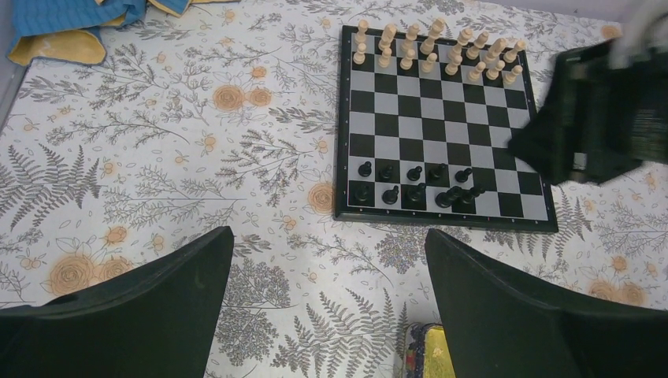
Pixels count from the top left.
is the board at 423,120 more right than the gripper fingers -> Yes.
how far till the fingertips are even with the board at 423,120
I need it in mm. -> 278 mm.
